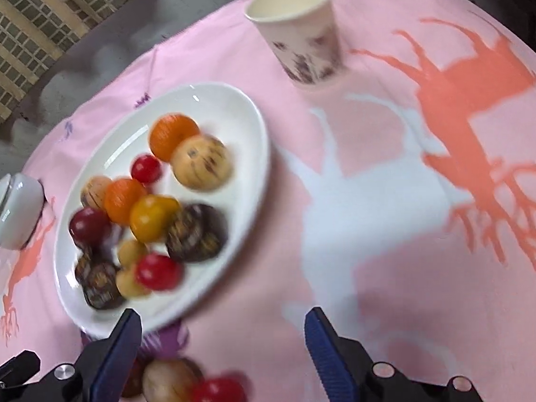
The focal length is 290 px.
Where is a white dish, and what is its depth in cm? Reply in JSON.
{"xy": [224, 113], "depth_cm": 25.2}
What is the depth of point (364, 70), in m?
0.200
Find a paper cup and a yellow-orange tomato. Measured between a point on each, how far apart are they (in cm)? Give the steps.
Paper cup: at (282, 25), depth ≈ 16.4 cm
Yellow-orange tomato: at (171, 128), depth ≈ 23.5 cm
Difference in the image plane ≈ 10.3 cm
Depth difference = 23.5 - 16.4 = 7.1 cm
Straight-line distance = √(difference in the image plane² + depth difference²) = √(10.3² + 7.1²) = 12.5 cm
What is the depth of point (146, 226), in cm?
21.9
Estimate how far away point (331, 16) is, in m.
0.160
